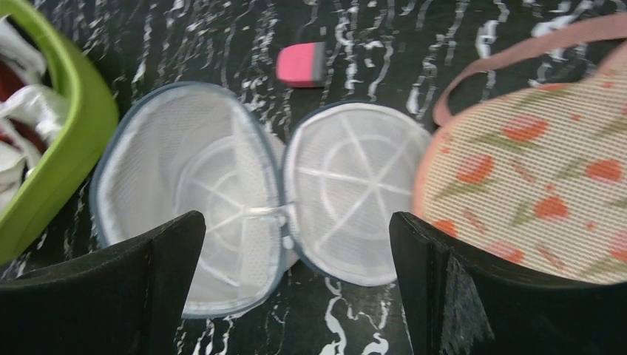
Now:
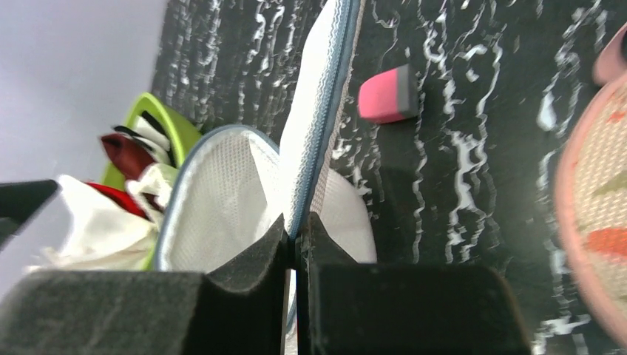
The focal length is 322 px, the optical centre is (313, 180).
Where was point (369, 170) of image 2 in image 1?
[279, 125]
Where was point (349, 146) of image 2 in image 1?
[263, 102]
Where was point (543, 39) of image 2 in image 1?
[418, 48]
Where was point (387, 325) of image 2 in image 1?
on the gripper
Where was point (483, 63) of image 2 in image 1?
[378, 55]
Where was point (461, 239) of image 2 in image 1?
hidden
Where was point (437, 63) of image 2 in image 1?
[344, 46]
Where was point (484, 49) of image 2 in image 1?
[381, 44]
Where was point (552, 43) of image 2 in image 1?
[423, 52]
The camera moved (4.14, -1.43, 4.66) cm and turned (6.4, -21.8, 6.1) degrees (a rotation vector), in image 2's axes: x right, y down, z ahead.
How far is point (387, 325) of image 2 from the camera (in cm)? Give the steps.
Match in image 1: it moves with the camera, so can't triangulate
Estimated depth ≈ 3.1 cm
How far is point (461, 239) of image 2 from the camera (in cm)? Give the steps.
Match in image 1: hidden, so can't triangulate
Estimated depth ≈ 24.3 cm
